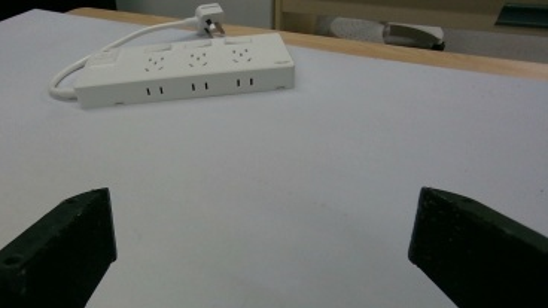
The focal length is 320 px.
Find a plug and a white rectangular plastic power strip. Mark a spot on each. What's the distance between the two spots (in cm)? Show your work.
Plug: pixel (207, 21), depth ≈ 41.7 cm
White rectangular plastic power strip: pixel (219, 66), depth ≈ 31.1 cm
Offset in the image plane ≈ 9.8 cm
Depth offset = 41.7 - 31.1 = 10.6 cm
Distance = √(offset in the image plane² + depth offset²) = √(9.8² + 10.6²) = 14.4 cm
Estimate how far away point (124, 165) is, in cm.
25.1
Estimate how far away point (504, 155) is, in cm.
23.1
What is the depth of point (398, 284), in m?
0.166
